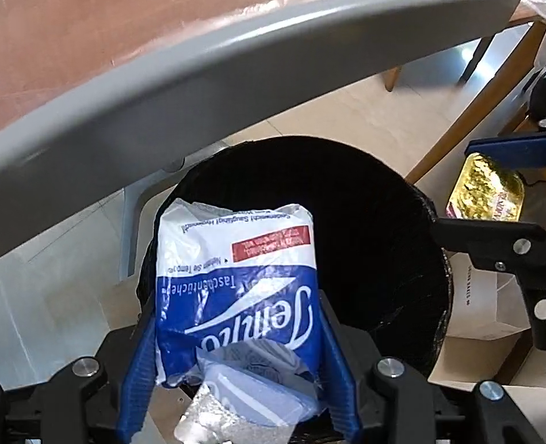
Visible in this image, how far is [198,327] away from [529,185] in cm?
151.0

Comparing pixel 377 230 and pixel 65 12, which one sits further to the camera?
pixel 377 230

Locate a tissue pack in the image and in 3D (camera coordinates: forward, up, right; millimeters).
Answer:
(233, 296), at (95, -20, -10)

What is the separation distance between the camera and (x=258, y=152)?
0.283 m

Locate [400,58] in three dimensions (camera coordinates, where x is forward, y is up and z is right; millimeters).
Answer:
(134, 69, 56)

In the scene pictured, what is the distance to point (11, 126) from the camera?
70mm

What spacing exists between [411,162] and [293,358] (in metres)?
1.135

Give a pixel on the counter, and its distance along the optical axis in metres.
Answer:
(21, 31), 0.113 metres

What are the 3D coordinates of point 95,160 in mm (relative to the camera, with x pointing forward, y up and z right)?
(88, 17, -49)

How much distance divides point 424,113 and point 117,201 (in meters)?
1.110

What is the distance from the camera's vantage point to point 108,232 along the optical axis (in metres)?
0.919

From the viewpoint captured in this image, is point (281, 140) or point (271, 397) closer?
point (271, 397)

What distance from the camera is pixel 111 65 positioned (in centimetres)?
10.4

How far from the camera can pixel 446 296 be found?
0.241m

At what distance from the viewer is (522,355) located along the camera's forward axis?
80.8 centimetres

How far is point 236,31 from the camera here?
0.087m

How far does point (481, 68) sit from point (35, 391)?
185.1 cm

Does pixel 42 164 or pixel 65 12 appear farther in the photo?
pixel 65 12

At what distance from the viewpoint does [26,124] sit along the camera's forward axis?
0.231 ft
